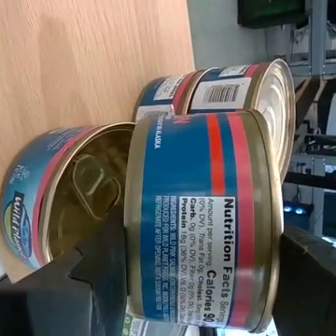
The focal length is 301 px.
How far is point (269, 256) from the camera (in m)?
0.086
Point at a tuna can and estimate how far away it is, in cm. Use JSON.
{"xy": [198, 218], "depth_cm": 8.6}
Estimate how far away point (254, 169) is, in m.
0.087
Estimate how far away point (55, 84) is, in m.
0.141
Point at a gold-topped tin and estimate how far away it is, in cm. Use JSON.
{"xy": [63, 215], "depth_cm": 11.7}
